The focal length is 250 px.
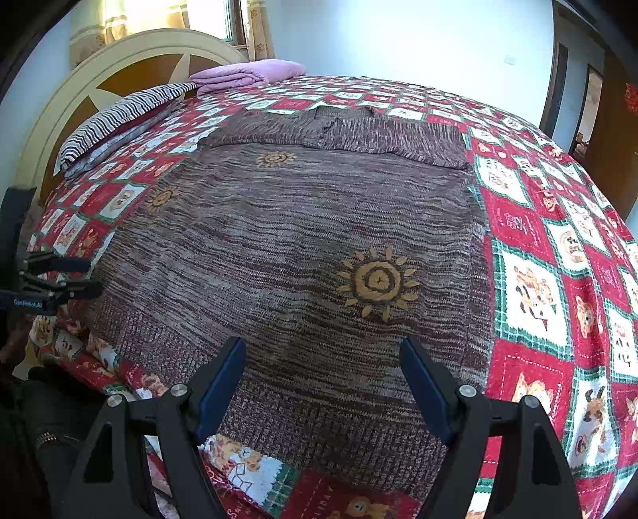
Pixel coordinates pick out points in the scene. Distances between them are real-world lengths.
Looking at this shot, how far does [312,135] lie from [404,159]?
145mm

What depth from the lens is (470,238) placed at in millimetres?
172

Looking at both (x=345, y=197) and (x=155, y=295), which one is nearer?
(x=155, y=295)

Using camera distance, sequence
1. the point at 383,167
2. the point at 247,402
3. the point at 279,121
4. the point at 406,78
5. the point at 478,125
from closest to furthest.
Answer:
1. the point at 247,402
2. the point at 383,167
3. the point at 279,121
4. the point at 478,125
5. the point at 406,78

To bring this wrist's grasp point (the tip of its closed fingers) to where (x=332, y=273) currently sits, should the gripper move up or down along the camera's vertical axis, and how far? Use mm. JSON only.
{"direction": "up", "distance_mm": 37}

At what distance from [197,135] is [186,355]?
49.9 cm

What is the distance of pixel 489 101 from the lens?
132.3cm

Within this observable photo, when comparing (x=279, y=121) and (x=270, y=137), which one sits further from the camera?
(x=279, y=121)

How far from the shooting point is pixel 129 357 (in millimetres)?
146

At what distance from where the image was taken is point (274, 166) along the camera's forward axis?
278mm

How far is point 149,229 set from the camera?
0.706 ft

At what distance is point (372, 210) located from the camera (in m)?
0.205

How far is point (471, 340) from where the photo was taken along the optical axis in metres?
0.130

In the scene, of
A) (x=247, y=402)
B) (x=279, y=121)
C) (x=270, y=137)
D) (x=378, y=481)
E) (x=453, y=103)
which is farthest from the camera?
(x=453, y=103)

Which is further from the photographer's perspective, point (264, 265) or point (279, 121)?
point (279, 121)

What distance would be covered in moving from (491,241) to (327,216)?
0.151 m

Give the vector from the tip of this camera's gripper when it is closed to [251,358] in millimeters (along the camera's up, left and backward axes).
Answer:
(-14, 44, -10)

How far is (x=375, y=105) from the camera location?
523 millimetres

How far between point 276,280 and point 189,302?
0.227ft

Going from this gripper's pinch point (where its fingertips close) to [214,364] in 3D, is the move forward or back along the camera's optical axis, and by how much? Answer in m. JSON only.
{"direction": "back", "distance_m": 0.046}

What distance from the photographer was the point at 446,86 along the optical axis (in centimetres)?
139.9

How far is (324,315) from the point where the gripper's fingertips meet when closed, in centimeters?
2.3

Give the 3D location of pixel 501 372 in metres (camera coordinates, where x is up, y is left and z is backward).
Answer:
(-0.063, -0.117, -0.118)

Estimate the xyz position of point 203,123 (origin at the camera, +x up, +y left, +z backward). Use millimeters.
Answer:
(403, 313, -505)

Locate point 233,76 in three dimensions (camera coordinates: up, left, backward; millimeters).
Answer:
(979, 434, -859)

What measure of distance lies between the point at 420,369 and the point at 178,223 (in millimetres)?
240

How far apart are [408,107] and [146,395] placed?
702 mm
